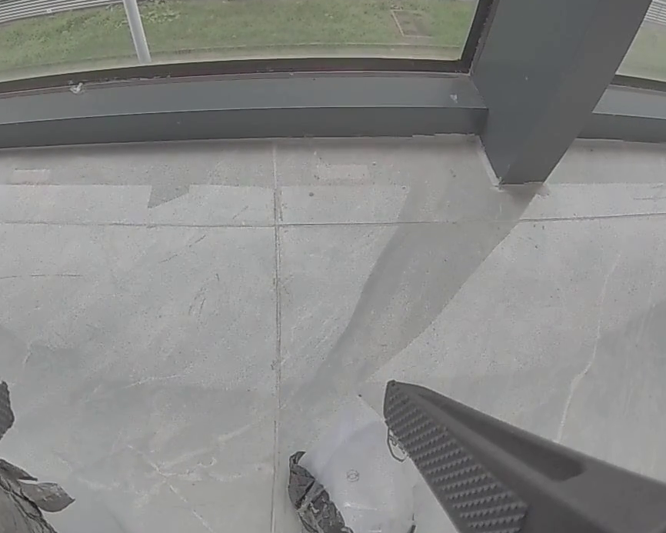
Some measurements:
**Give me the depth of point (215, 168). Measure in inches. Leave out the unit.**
16.1

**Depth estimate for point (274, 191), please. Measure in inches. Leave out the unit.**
16.0

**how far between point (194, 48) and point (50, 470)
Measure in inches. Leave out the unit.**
18.1

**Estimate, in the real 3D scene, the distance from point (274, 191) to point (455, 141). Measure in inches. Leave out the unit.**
8.8

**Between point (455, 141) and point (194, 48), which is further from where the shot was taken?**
point (455, 141)

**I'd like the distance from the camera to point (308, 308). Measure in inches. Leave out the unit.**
14.3

